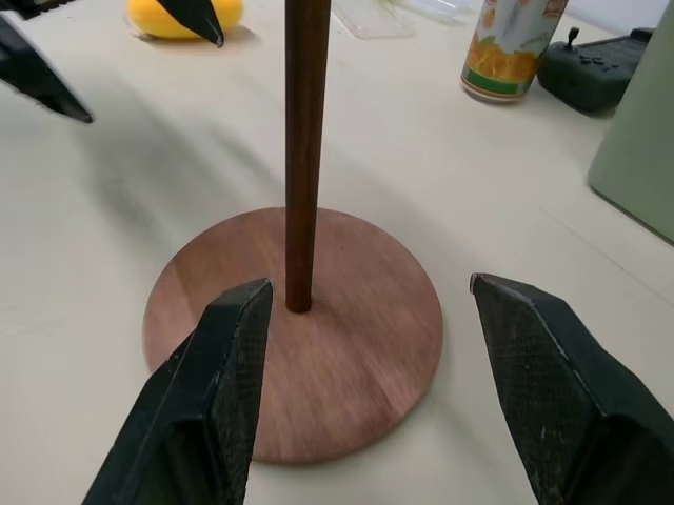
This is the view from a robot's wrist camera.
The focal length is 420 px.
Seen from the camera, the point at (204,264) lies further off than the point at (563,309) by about 13.9 cm.
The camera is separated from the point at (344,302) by 20.3 cm.
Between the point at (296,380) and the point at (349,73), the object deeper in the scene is the point at (349,73).
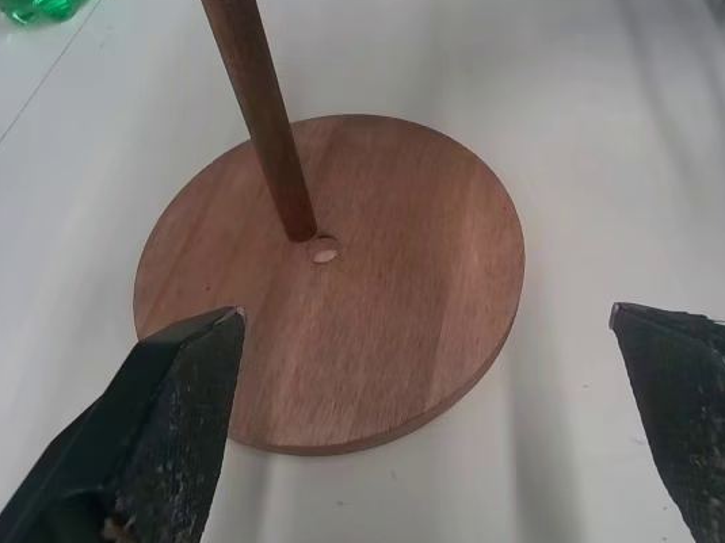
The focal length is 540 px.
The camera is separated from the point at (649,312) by 9.0 cm.
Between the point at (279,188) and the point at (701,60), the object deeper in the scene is the point at (701,60).
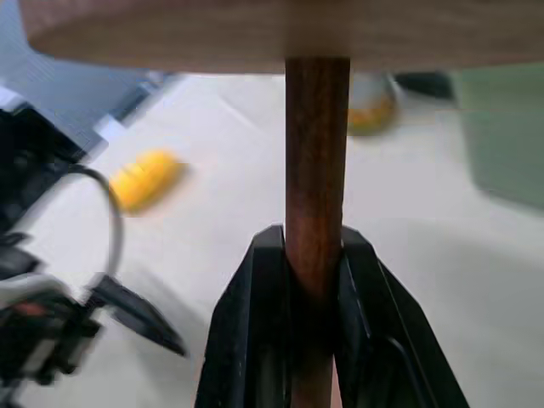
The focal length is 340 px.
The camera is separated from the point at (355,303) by 6.3 cm.
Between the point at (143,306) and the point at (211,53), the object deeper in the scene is the point at (143,306).
